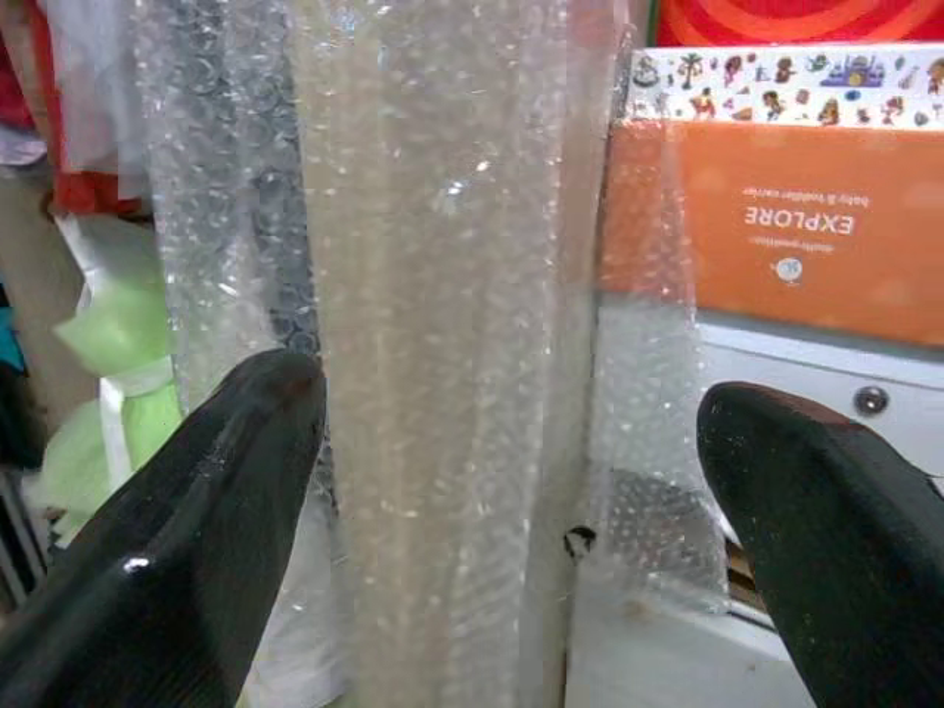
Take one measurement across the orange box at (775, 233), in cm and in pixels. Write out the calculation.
Actual size ≈ 13.3 cm
Edges: (771, 319), (781, 126)
Size in pixels = √((781 - 771)² + (319 - 126)²) = 193 px
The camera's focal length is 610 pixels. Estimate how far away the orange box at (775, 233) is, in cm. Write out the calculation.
Distance from the camera = focal length · actual size / size in pixels = 610 · 13.3 / 193 = 42.0 cm
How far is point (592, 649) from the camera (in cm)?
65.7
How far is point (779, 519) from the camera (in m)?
0.079
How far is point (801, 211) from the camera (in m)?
0.409
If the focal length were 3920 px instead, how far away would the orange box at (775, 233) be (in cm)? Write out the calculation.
Distance from the camera = focal length · actual size / size in pixels = 3920 · 13.3 / 193 = 270.1 cm
